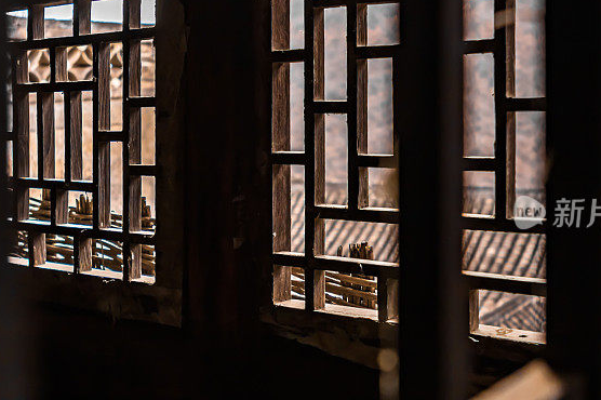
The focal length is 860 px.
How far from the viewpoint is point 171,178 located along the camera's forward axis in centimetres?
364

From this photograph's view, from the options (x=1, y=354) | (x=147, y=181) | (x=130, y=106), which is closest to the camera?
(x=1, y=354)

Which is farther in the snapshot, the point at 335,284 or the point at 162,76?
the point at 335,284

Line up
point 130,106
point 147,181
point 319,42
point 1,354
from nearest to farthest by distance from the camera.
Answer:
point 1,354 < point 319,42 < point 130,106 < point 147,181

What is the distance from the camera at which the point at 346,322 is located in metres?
3.12

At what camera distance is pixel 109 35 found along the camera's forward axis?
149 inches

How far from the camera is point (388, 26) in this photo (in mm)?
7268

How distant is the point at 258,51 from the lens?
3.32 metres

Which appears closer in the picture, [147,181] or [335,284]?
[335,284]

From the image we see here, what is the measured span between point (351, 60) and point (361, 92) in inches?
4.6

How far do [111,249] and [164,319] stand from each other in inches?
66.5

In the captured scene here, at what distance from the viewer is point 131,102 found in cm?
378

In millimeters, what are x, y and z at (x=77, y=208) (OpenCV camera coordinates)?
(-1498, 55, 5819)

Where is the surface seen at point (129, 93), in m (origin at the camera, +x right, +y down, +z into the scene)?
(-0.75, -0.47, 3.80)

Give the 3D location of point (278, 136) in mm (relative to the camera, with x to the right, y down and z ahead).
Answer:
(-84, -242, 3308)

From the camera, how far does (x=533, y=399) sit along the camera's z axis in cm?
71

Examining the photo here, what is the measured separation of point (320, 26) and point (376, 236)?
425cm

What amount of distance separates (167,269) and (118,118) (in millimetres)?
7186

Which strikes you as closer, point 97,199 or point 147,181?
point 97,199

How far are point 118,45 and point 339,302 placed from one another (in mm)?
6207

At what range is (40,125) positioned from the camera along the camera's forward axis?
13.7 ft

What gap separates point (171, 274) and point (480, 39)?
1651 mm

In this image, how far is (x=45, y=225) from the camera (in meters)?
4.14
